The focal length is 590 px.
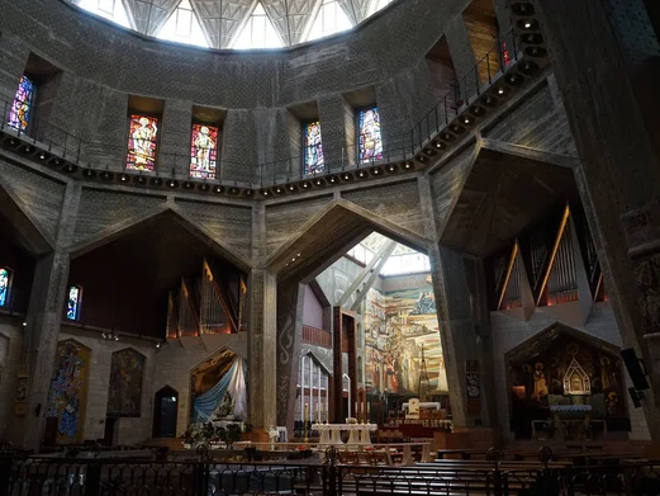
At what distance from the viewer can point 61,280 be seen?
57.1ft

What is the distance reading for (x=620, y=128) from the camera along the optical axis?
6.66 m

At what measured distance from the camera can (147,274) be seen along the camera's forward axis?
72.5ft

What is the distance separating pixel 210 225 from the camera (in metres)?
19.7

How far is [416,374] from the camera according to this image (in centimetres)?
3290

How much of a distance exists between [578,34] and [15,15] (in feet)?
50.9

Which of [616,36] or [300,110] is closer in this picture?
[616,36]

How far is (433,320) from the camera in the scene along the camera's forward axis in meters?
33.4

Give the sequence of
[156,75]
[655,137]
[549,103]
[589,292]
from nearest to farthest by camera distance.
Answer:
1. [655,137]
2. [549,103]
3. [589,292]
4. [156,75]

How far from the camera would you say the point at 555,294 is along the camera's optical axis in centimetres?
1666

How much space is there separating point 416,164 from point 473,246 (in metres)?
3.00

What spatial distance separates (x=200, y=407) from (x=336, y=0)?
1447 centimetres

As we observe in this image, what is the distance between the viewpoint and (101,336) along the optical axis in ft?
67.0

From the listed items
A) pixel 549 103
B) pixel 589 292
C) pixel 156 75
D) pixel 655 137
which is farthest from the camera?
pixel 156 75

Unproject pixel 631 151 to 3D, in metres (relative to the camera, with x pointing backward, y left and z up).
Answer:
(-6.57, -3.34, 1.06)

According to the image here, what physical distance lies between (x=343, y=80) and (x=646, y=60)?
14139 mm

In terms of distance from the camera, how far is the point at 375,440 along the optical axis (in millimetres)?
20437

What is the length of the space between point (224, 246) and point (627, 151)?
14793 millimetres

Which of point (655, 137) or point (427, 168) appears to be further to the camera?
point (427, 168)

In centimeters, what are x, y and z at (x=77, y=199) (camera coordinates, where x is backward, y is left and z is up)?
(-1812, 772, 147)

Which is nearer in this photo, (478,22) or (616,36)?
(616,36)

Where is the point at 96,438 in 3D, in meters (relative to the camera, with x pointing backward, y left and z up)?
(-19.42, 7.66, -6.25)

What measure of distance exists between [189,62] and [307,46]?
404 centimetres
